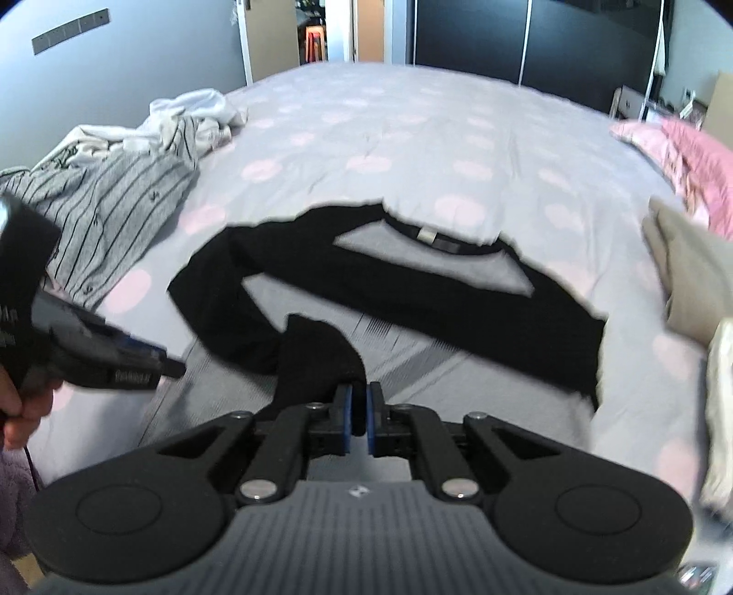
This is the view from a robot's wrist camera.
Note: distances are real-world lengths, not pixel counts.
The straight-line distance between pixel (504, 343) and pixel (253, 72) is 218.7 centimetres.
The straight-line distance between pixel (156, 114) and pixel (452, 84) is 96.1 centimetres.
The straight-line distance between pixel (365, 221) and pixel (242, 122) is 52.8 centimetres.
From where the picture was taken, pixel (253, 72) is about 167.2 centimetres away.
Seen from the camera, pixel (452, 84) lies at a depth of 100.1 centimetres.
